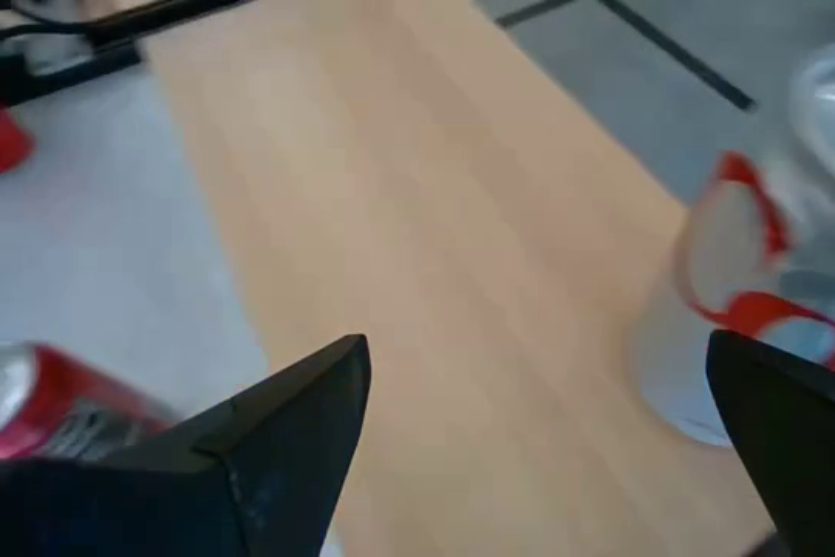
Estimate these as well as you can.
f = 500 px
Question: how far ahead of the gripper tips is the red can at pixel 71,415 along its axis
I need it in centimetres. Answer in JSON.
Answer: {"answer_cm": 10.3}

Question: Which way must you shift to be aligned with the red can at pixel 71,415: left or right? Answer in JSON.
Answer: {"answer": "left"}

